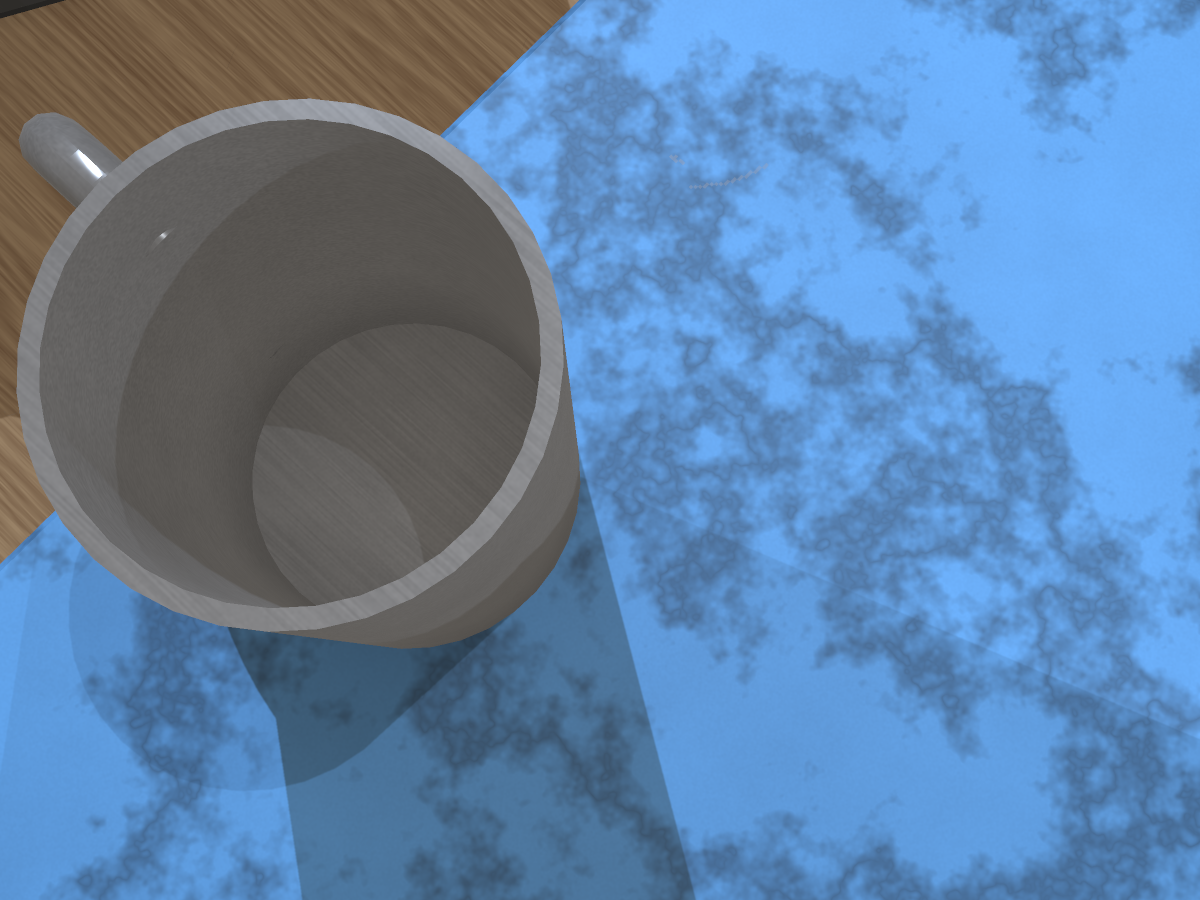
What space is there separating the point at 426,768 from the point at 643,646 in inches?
2.03

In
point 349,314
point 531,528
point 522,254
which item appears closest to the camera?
point 522,254

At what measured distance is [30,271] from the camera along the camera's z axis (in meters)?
1.267

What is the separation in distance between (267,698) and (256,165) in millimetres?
126

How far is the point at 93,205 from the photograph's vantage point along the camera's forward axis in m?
0.176

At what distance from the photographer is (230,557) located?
0.234m

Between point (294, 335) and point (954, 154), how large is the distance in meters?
0.151

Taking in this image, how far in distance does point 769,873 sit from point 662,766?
0.030 m

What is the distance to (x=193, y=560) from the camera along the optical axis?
20.4cm

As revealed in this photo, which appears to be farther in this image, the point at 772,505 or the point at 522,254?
the point at 772,505

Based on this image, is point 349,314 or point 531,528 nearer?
point 531,528

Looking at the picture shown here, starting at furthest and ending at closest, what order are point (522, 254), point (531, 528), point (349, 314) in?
point (349, 314) > point (531, 528) > point (522, 254)

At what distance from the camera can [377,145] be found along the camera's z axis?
0.182 m

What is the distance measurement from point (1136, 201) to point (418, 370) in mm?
164

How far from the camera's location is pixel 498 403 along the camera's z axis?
0.911 ft

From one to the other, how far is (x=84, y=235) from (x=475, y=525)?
6.7cm

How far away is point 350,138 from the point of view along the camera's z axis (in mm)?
182

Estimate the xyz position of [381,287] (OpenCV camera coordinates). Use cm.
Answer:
(-4.3, -3.2, 25.4)

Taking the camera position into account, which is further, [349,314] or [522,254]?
[349,314]

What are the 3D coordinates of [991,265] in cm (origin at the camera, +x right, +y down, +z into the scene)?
(8.7, -4.1, 28.6)

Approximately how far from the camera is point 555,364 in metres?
0.171

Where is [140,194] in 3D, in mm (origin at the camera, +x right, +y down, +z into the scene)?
(-64, -36, 180)

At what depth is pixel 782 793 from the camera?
0.267 meters
